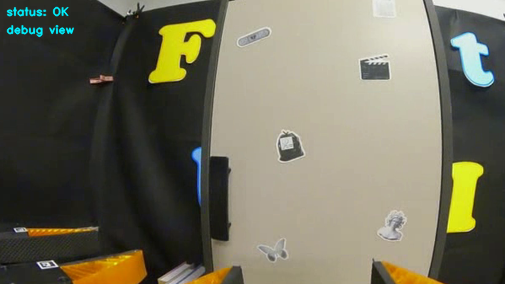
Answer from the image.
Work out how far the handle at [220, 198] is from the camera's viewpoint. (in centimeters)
38.2 centimetres
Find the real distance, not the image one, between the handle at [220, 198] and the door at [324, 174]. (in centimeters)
15.4 centimetres
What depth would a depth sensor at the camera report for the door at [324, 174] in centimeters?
35.2 centimetres
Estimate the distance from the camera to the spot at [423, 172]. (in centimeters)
29.3 centimetres
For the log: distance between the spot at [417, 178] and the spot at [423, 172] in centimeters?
1.2 centimetres
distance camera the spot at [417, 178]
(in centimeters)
29.6 centimetres
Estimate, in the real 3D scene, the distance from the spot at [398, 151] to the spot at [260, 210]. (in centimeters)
21.7 centimetres
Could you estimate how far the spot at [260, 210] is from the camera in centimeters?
38.5 centimetres
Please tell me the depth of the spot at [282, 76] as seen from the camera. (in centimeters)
39.0 centimetres
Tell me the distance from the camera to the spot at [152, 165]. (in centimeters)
97.5 centimetres
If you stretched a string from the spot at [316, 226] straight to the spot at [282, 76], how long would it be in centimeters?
25.0 centimetres
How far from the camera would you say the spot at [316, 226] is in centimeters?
34.9 centimetres
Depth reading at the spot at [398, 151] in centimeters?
31.2 centimetres
